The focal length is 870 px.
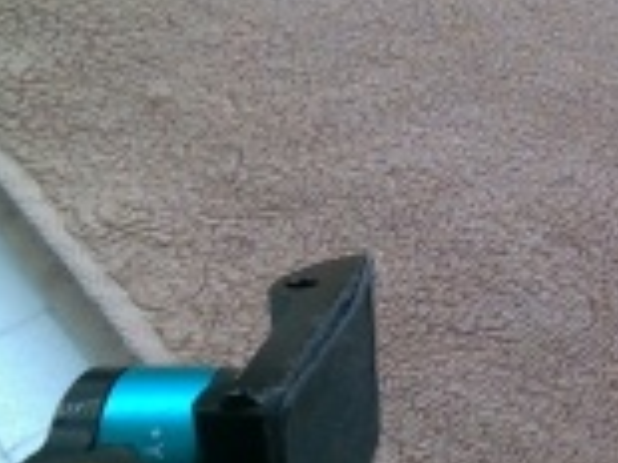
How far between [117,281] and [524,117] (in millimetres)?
95

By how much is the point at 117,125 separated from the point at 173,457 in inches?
5.12

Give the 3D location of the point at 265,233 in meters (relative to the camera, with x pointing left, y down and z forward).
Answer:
(0.008, 0.001, 0.180)

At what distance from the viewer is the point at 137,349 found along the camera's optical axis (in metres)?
0.157

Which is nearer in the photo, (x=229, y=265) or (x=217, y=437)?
(x=217, y=437)

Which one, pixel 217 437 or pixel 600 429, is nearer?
pixel 217 437

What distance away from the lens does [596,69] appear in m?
0.207

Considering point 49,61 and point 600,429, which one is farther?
point 49,61

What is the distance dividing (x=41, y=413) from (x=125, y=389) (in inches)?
3.53

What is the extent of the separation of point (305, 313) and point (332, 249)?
3.39 inches

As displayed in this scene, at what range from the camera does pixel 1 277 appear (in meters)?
0.190

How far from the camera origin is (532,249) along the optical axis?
0.171m

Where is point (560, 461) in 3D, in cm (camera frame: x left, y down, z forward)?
(-4.3, 3.9, 14.1)

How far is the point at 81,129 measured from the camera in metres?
0.198

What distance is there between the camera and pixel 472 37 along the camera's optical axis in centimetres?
21.7

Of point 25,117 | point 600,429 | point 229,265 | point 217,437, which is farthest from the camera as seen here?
point 25,117

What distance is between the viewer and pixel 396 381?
0.151 metres

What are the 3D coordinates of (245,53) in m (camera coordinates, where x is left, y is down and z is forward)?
(0.013, -0.041, 0.214)

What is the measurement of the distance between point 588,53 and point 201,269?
10.9cm

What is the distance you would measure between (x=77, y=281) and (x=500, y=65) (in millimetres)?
107

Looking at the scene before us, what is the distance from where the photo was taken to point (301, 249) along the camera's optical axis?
0.581ft

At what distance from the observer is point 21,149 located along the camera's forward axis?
19.4 cm

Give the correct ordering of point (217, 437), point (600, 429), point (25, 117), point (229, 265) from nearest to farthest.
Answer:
point (217, 437)
point (600, 429)
point (229, 265)
point (25, 117)
